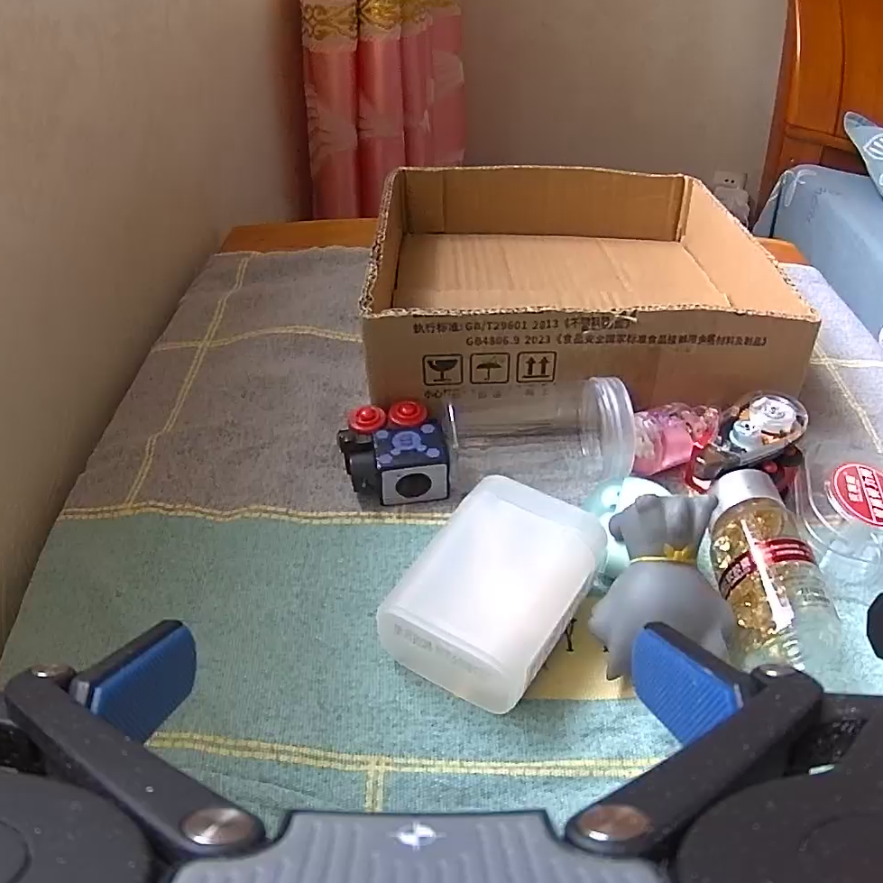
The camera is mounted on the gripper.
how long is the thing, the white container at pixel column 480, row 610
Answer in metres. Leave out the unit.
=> 0.090
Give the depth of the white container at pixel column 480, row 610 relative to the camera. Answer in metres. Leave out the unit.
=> 0.246
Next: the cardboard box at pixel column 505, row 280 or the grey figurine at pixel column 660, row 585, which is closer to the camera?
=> grey figurine
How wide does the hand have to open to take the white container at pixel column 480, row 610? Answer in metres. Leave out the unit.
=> 0.063
